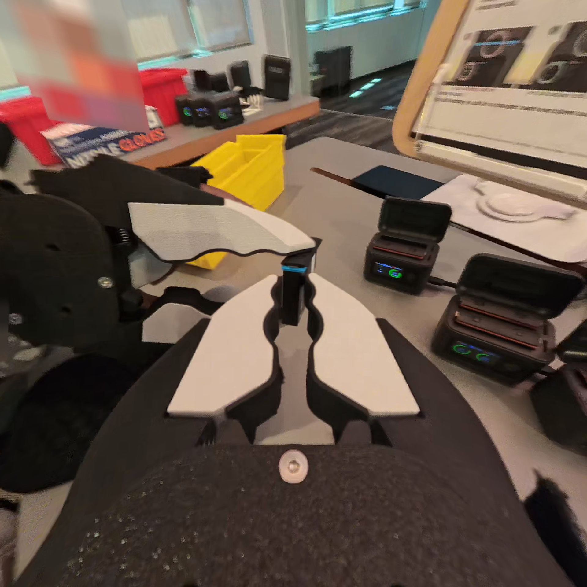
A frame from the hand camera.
Quick one: depth of the spot at pixel (409, 119) (millimeters)?
Answer:
358 mm
camera to the red plastic tubs at pixel (165, 92) longer than camera to the tan-framed white paper board at pixel (495, 92)? Return a boolean.
Answer:
true
Which of the two, the spot at pixel (120, 379) or the spot at pixel (114, 304), is further from the camera?
Answer:
the spot at pixel (120, 379)
Camera-to-spot at pixel (366, 203) range (millimeters)?
Answer:
456 mm
Is the spot at pixel (65, 174) less than 200 mm out from the lens? Return a boolean.
Answer:
true
Tell which is farther away: the spot at pixel (430, 238) or the spot at pixel (341, 55).
Answer:
the spot at pixel (341, 55)
